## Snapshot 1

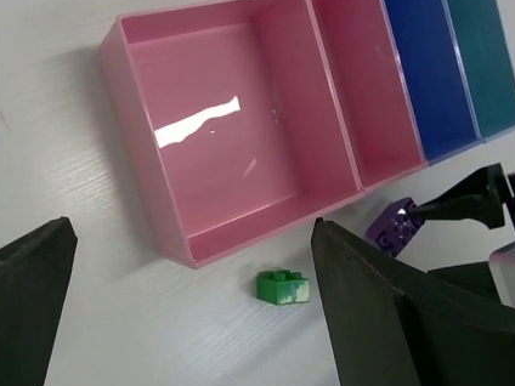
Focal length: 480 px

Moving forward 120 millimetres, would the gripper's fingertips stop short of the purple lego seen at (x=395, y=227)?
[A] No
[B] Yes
[B]
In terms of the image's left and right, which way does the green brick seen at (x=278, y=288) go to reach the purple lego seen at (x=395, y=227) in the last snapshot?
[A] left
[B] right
[B]
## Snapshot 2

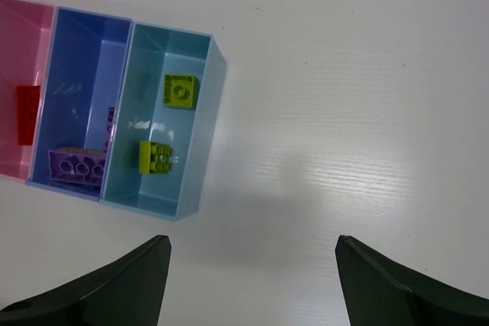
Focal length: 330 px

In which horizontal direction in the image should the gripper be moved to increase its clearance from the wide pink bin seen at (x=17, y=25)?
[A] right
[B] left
[A]
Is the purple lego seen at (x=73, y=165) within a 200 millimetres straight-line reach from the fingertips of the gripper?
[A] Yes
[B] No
[B]
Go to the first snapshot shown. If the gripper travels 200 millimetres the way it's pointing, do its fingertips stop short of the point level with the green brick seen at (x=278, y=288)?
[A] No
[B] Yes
[A]
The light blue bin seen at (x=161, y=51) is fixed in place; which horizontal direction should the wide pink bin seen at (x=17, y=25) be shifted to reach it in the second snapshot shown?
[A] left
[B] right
[B]
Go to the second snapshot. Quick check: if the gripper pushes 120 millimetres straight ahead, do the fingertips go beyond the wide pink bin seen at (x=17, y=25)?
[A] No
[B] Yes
[A]
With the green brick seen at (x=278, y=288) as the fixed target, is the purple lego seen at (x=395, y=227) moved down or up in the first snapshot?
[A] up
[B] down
[B]
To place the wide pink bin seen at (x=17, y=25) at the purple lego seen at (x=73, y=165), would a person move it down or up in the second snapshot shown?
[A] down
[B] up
[A]
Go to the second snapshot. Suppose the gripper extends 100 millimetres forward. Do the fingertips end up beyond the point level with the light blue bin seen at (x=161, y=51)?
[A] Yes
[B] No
[B]
